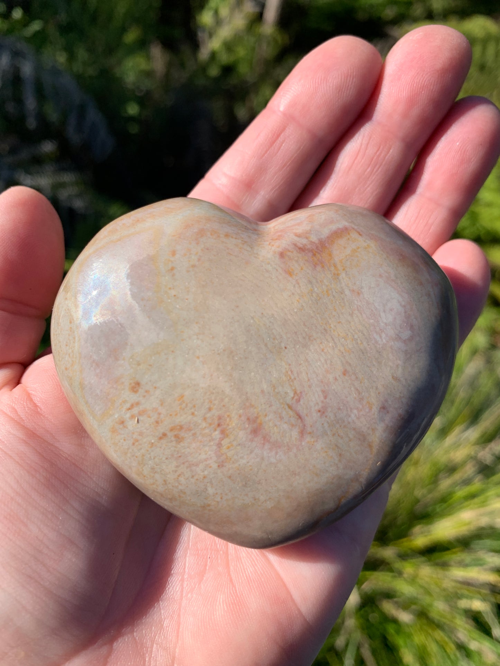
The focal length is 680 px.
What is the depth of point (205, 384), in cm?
15.2
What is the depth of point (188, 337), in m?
0.153
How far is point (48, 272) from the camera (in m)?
0.178
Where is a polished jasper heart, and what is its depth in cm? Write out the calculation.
Pixel: (255, 358)
Edge pixels: (55, 348), (448, 372)
Apparent span = √((448 - 55)² + (372 - 348)²) = 394 px
Actual span ≈ 9.0 cm
Depth = focal length × actual span / apparent span = 680 × 9.0 / 394 = 15.5 cm
